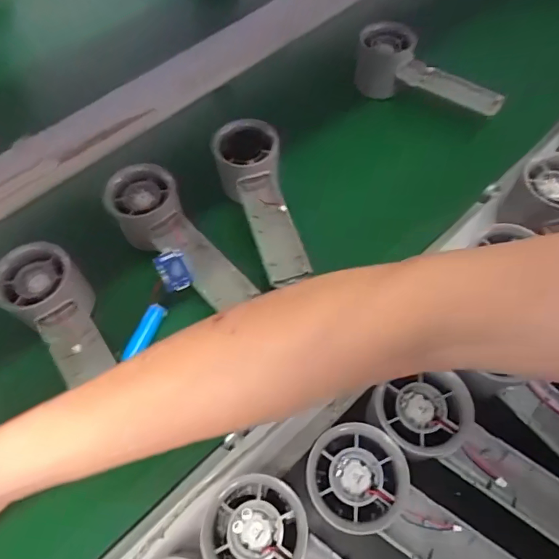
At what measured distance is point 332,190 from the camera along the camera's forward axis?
655 millimetres

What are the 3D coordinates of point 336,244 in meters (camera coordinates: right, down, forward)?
(0.099, -0.061, 0.758)

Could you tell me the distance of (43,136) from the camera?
467 mm

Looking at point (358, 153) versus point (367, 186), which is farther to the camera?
point (367, 186)

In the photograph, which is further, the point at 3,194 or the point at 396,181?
the point at 396,181

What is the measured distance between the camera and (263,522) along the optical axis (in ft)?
0.810

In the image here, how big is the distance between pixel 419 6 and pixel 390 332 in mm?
623

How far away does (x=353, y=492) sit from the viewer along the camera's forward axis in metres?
0.255

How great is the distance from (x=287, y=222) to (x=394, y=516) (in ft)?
0.751

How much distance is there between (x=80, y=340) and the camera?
12.96 inches

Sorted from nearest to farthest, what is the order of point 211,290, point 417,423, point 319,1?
point 417,423, point 211,290, point 319,1

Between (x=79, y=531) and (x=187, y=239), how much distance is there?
0.749ft

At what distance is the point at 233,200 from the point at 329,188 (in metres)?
0.280

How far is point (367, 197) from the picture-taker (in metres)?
0.669

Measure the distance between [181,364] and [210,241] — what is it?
0.570 ft

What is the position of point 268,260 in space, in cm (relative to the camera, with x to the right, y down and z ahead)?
(-0.9, -1.6, 36.0)

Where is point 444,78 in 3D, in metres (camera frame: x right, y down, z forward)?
(0.169, -0.205, 0.445)

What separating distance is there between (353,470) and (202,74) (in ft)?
1.560

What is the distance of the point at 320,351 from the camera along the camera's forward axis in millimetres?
203

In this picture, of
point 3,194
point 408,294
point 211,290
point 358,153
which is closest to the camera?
point 408,294

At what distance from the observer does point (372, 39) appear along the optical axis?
0.457 metres

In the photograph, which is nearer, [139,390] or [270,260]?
[139,390]

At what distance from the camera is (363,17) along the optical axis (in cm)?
59.5
